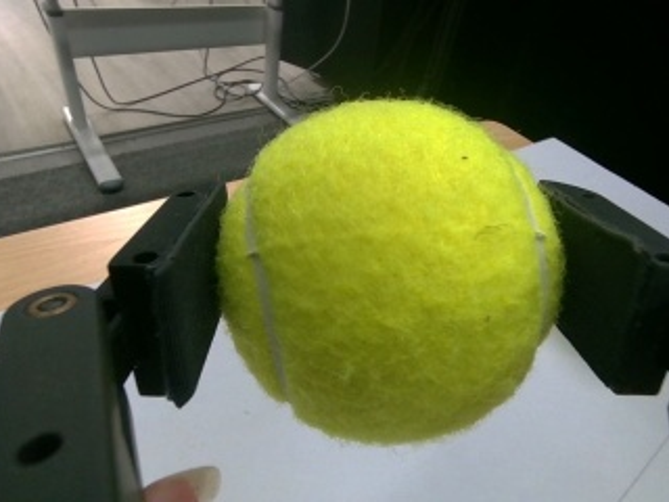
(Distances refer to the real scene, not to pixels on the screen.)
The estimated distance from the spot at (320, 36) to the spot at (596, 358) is 85 inches.
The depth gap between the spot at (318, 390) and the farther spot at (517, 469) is 7 inches.
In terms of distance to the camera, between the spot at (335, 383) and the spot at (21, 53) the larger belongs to the spot at (21, 53).
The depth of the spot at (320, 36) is 79 inches.
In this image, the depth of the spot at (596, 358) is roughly 3 inches.
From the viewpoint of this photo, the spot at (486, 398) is 3 inches away.
